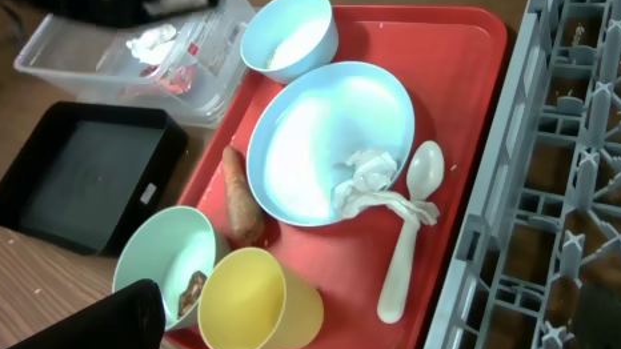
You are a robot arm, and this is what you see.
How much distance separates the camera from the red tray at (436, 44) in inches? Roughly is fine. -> 18 in
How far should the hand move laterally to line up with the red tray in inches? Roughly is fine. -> Right: 3 in
